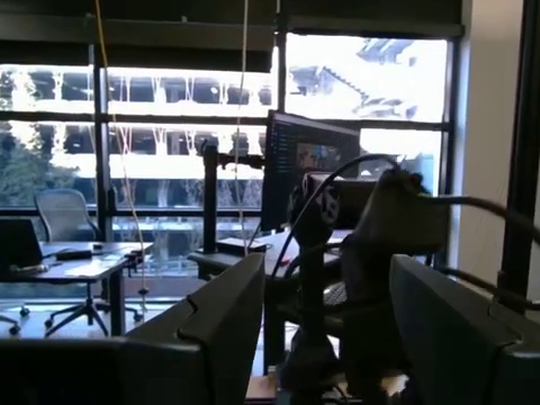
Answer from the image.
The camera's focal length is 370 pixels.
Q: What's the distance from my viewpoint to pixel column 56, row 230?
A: That's 294.0 cm.
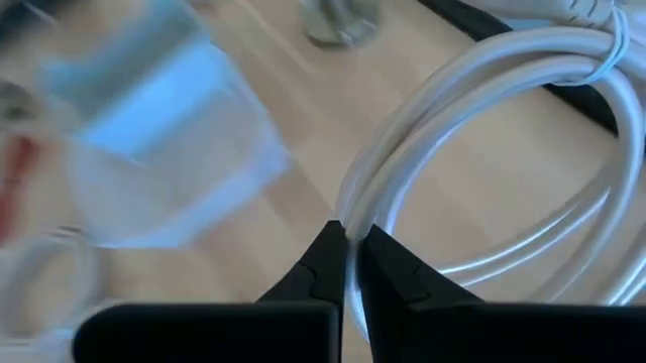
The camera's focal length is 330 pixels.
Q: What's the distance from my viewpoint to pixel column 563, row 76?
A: That's 9.7 cm.
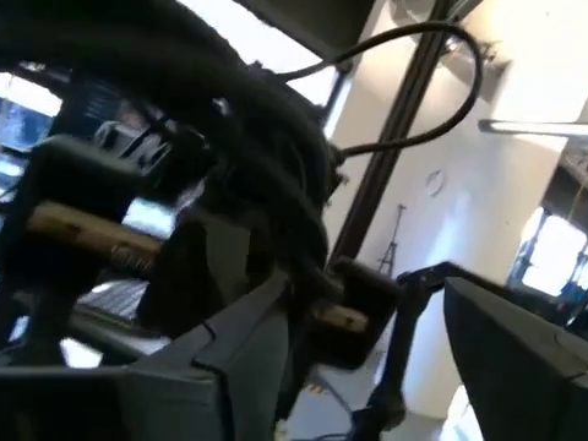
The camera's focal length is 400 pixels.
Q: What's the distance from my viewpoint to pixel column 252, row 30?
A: That's 324.2 cm.
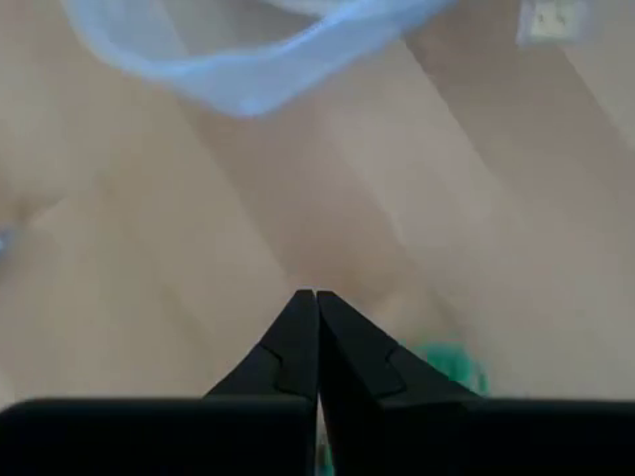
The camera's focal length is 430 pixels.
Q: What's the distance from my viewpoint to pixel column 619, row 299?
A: That's 18.2 cm.
